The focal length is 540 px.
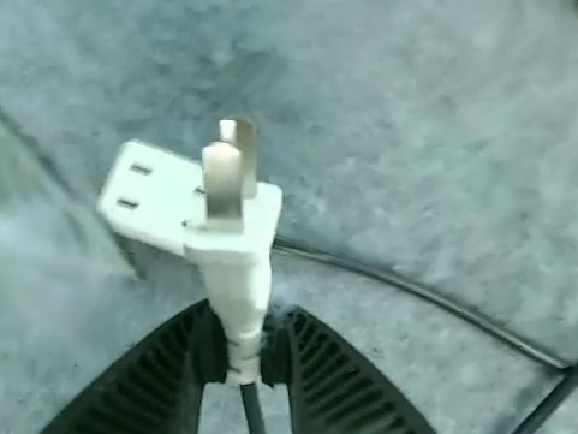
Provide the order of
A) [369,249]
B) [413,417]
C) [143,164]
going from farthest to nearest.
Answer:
[369,249], [143,164], [413,417]

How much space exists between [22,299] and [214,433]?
7.7cm

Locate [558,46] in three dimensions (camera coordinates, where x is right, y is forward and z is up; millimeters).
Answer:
(104, 212, 66)

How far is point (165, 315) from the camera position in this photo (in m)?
0.184

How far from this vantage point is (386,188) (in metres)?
0.197

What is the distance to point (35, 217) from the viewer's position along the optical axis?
7.23 inches

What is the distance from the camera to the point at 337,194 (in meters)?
0.195

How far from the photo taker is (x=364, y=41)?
0.668 feet

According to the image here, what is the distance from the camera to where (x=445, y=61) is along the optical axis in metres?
0.206

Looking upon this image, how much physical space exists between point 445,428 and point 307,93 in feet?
0.418

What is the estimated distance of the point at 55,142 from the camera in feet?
0.617

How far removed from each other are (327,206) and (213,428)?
8.5 centimetres

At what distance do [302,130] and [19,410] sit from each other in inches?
5.22

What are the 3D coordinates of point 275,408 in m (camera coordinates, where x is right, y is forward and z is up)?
(-0.004, 0.183, -0.064)

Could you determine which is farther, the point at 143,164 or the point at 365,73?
the point at 365,73

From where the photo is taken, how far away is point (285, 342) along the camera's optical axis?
0.387 feet

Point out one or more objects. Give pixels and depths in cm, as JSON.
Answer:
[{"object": "white outlet socket", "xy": [152, 203], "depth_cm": 17.0}, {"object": "white two-prong plug", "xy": [232, 224], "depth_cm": 8.8}]

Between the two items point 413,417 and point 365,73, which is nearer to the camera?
point 413,417
